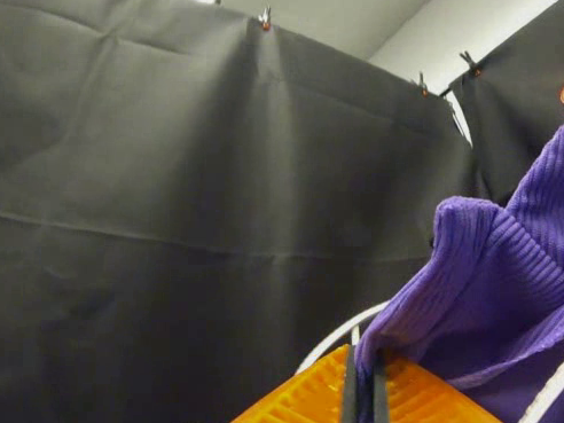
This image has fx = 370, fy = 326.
**Question:** Which of these is closer to the viewer: the spot at (306,257) or the spot at (237,99)?
**Answer:** Pretty sure it's the spot at (306,257).

**Question:** which is nearer, the spot at (561,297) or the spot at (221,112)
**Answer:** The spot at (561,297), by the look of it.

**Question:** Tell me the distance from the viewpoint to the spot at (112,25).
**Answer:** 572 mm.

**Question:** Please tell me the depth of the spot at (437,422) as seen from the camera.
**Answer:** It's roughly 79 mm from the lens.

**Question:** Distance of the spot at (298,273) from camera < 400 mm? (yes/no)
**Answer:** no

